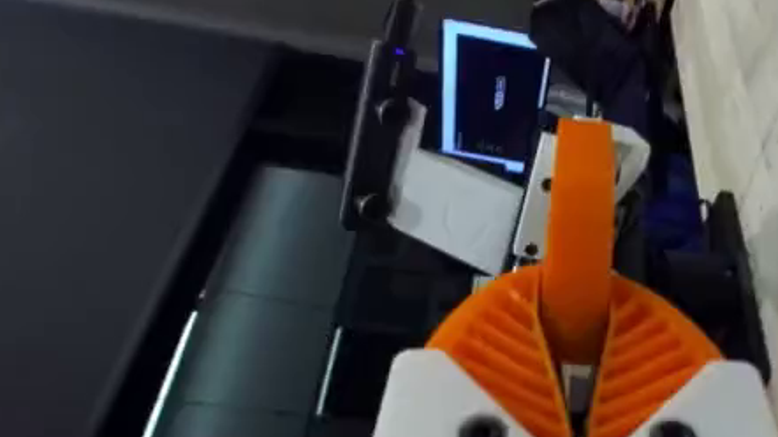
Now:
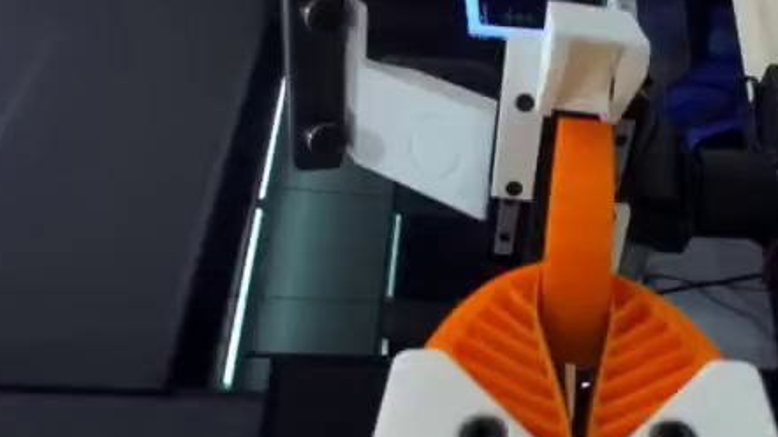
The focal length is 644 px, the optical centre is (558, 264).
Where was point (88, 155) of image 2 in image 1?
[36, 239]
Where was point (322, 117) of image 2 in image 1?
[373, 189]
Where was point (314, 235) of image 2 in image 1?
[253, 340]
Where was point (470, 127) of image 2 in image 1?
[497, 204]
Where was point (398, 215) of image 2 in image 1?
[339, 329]
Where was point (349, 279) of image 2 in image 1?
[284, 388]
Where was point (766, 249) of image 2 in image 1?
[715, 338]
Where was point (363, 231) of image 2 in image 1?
[305, 340]
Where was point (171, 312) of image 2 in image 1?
[94, 406]
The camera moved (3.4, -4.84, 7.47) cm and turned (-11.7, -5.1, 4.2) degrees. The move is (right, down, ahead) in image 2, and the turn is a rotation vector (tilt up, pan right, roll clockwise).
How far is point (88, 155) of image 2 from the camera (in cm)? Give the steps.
Match in image 1: (36, 239)
Lens distortion: small
With the camera's turn undone = (36, 239) rotated by (11.7, 5.1, -4.2) degrees = (110, 146)
Parallax in x = 110 - 88 = 22 px
Pixels from centre = 110 - 558 = -448 px
Depth = (focal length * move right - pixels from centre * move ahead) / parallax = (644 * 3.4 - (-448) * 7.47) / 22 = (2189.6 - (-3346.56)) / 22 = 5536.16 / 22 = 251.6 cm
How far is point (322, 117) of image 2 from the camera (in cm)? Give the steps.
Match in image 1: (373, 189)
Lens distortion: small
With the camera's turn undone = (373, 189) rotated by (11.7, 5.1, -4.2) degrees = (417, 66)
Parallax in x = 417 - 322 = 95 px
Pixels from centre = 417 - 558 = -141 px
Depth = (focal length * move right - pixels from centre * move ahead) / parallax = (644 * 3.4 - (-141) * 7.47) / 95 = (2189.6 - (-1053.27)) / 95 = 3242.87 / 95 = 34.1 cm
